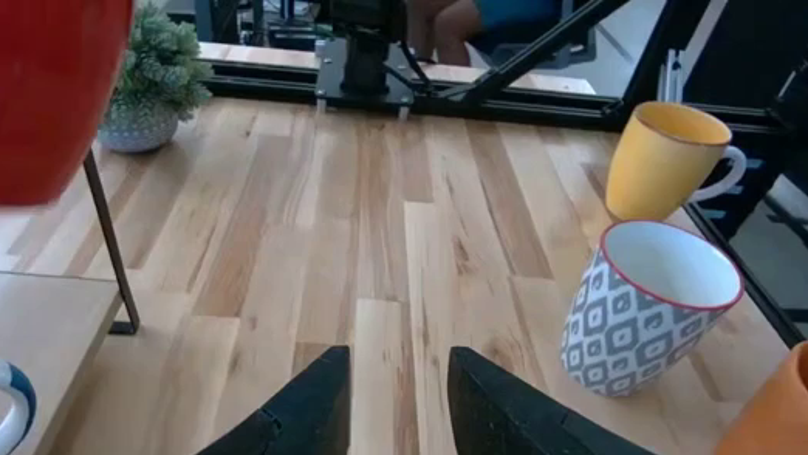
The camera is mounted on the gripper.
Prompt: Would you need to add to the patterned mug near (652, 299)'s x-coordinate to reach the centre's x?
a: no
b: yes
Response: a

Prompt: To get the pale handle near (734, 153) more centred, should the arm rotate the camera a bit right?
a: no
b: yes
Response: b

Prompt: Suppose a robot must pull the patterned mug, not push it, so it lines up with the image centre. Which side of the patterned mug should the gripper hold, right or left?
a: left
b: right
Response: a

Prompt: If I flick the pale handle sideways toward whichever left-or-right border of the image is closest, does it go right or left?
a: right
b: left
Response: a

